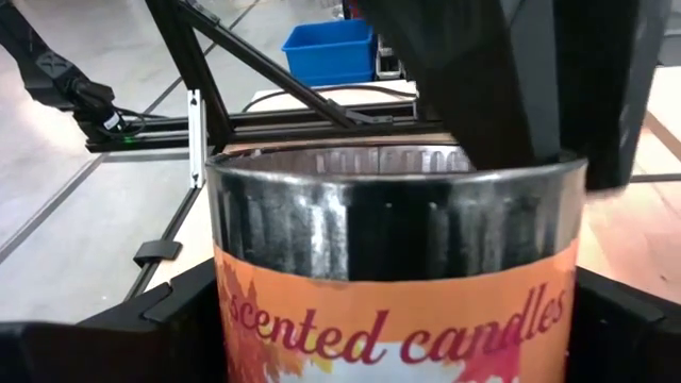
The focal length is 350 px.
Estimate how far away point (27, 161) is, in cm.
251.7
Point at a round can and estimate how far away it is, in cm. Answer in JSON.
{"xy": [396, 254], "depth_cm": 5.1}
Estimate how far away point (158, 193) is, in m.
2.003
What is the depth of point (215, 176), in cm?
6.3
